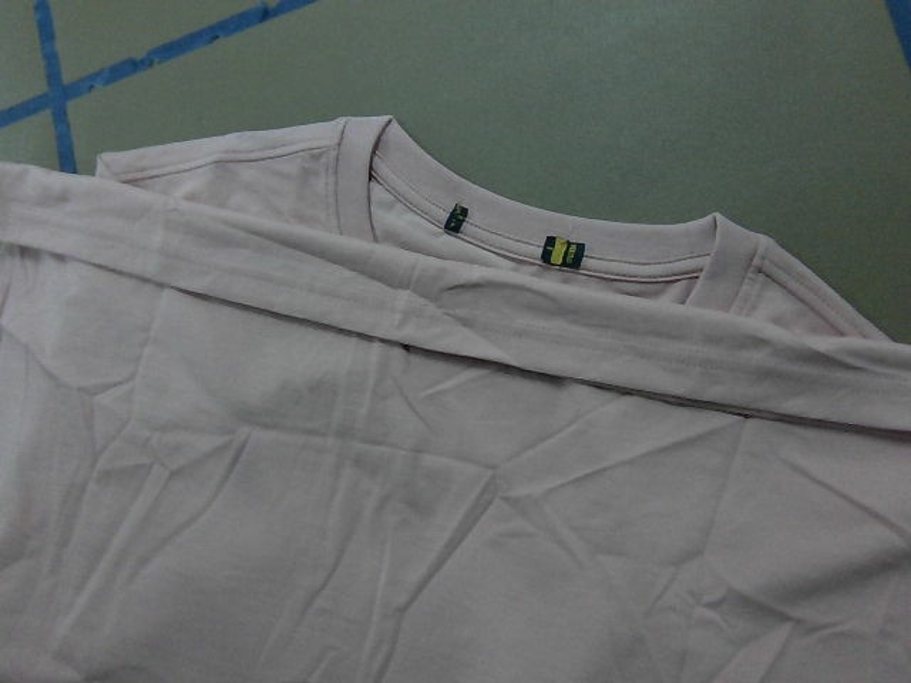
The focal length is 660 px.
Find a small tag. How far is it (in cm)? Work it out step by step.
Position in the image: (561, 252)
Endpoints: (544, 248), (581, 257)
Apparent size = sqrt((581 - 544)^2 + (257 - 248)^2) = 38 px
True size: about 1.6 cm
Depth = focal length * true size / apparent size = 660 * 1.6 / 38 = 27.8 cm
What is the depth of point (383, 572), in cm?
28.3
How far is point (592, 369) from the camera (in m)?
0.274
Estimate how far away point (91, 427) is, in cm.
32.0
